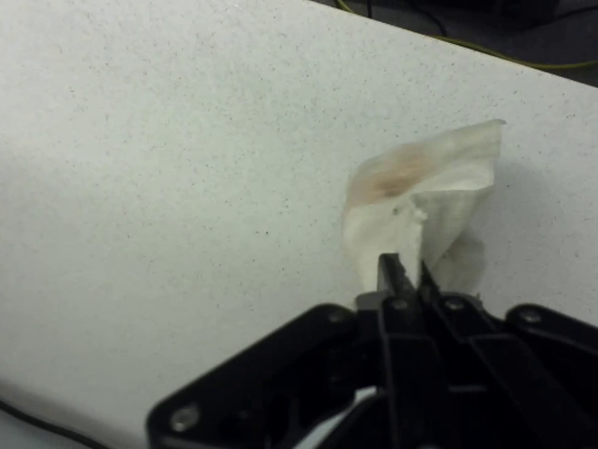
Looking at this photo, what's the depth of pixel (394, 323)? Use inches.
Roughly 4.6 inches.
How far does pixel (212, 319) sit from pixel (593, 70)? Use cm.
Just about 118.6 centimetres.
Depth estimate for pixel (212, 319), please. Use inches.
Its depth is about 22.6 inches.
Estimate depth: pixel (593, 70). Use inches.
It's about 46.2 inches away.
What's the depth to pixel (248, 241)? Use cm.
Roughly 53.6 centimetres from the viewpoint.
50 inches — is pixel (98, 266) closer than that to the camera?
Yes
